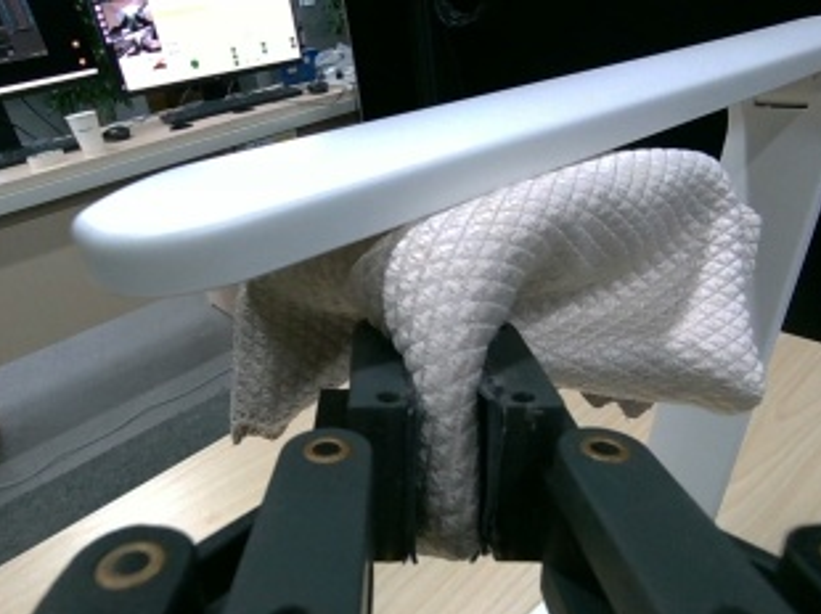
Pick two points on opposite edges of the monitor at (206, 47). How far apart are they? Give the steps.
Real span ≈ 60.0 cm
Opposite edges: (109, 47), (297, 47)
Span in pixels = 297 - 109 = 188 px
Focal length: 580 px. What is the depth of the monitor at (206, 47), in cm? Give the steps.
Depth = focal length × real span / span in pixels = 580 × 60.0 / 188 = 185.1 cm
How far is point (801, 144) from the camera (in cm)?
20.6
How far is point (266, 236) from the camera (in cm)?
7.2
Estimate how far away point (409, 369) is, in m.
0.086
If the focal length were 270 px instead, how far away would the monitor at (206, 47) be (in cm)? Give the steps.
Depth = focal length × real span / span in pixels = 270 × 60.0 / 188 = 86.2 cm
